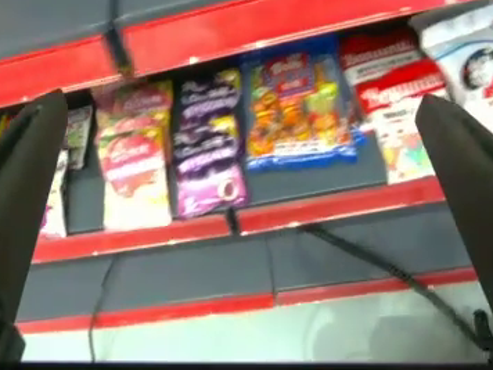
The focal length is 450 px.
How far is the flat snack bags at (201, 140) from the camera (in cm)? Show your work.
Physical span ~ 11.4 cm
Opposite edges: (173, 142), (241, 138)
Span in pixels = sqrt((241 - 173)**2 + (142 - 138)**2) = 68 px
Depth = focal length * physical span / span in pixels = 450 * 11.4 / 68 = 75.4 cm
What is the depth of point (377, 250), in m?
0.962
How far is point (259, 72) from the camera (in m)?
0.739
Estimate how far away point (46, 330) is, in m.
1.082
